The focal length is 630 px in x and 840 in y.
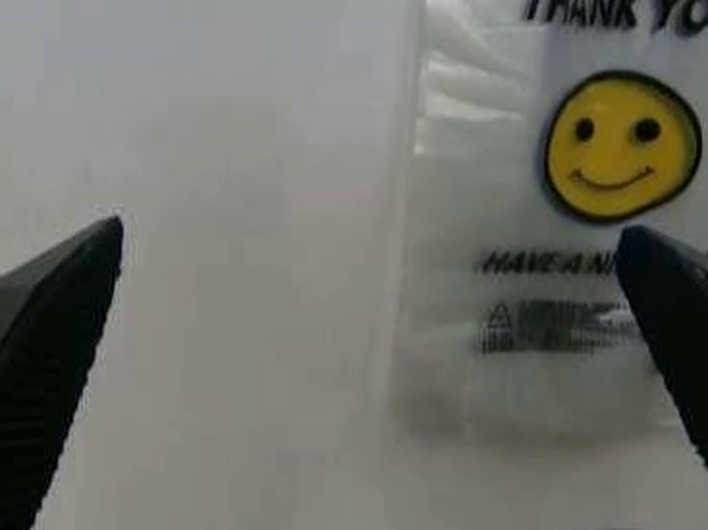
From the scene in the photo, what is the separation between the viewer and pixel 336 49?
1.508 ft

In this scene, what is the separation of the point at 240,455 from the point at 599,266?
1.040 ft

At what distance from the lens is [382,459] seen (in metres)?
0.56

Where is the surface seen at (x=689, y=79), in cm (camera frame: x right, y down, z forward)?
(25.3, -10.5, 48.3)

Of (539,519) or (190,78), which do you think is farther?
(539,519)

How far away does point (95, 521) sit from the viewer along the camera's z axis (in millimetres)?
535

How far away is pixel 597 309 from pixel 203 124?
13.04 inches

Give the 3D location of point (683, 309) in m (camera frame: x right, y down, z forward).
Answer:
(0.055, 0.006, 0.109)

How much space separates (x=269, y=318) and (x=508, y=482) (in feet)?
0.81

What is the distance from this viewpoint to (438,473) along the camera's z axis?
56.6 centimetres

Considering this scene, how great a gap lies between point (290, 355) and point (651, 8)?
0.34 m

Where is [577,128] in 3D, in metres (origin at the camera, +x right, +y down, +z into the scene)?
(0.167, -0.077, 0.476)

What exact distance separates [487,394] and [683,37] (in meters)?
0.25

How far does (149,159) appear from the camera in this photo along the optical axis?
46.2 cm

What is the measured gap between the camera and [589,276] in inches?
20.04

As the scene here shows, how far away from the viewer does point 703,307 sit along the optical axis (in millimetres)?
104

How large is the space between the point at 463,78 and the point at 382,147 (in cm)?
7.3

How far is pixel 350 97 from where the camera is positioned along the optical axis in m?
0.47

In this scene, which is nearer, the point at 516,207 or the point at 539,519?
the point at 516,207

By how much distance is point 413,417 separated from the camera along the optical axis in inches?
20.84

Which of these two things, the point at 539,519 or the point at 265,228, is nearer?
the point at 265,228
